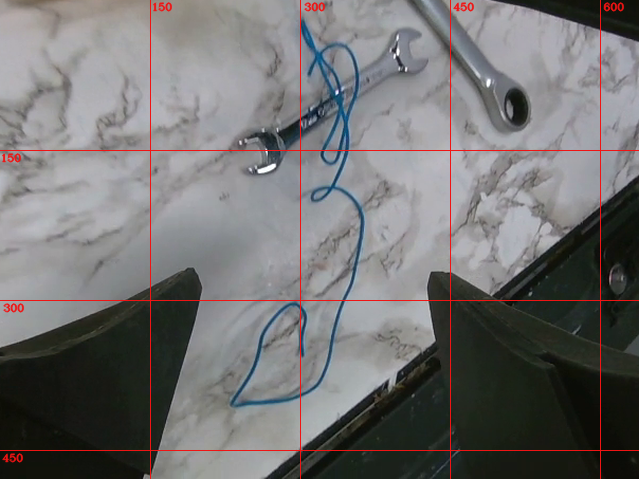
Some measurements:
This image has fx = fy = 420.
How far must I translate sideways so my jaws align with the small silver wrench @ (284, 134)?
Left by 21 millimeters
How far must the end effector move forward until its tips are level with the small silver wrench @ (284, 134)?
Roughly 103 millimeters
